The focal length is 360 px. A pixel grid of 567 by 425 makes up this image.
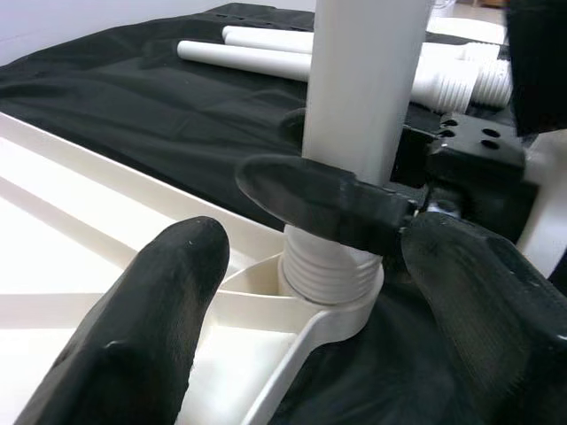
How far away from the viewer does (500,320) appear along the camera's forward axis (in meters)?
0.061

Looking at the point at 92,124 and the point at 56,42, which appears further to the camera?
the point at 56,42

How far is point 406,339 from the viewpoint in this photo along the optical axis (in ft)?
0.628

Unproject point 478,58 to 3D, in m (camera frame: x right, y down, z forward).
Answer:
(0.228, -0.183, 0.431)

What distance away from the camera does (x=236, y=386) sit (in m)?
0.157

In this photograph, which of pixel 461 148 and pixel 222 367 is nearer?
pixel 461 148

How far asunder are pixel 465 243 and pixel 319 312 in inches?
4.12

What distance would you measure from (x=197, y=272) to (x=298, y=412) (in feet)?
0.387

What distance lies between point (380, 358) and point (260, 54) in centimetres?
43.7

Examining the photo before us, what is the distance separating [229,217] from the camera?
22.4 cm

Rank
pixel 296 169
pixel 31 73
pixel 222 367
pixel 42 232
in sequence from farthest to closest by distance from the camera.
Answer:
pixel 31 73, pixel 42 232, pixel 222 367, pixel 296 169

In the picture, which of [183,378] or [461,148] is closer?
[183,378]

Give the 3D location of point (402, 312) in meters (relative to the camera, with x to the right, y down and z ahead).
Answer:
(0.064, 0.056, 0.203)

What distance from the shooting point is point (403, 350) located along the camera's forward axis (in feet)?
0.613

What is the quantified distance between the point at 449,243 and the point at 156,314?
0.060 meters

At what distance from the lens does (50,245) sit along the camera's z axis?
23.3 centimetres

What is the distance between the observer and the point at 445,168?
119mm

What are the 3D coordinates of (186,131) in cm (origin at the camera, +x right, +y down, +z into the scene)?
(-10.3, -8.2, 36.7)

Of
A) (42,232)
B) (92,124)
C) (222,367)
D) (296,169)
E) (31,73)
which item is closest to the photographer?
(296,169)

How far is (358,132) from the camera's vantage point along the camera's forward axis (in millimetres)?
117

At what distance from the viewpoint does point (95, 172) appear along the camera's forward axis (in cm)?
28.5

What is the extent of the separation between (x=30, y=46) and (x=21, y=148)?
26.2cm

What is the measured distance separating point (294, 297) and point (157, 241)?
105mm
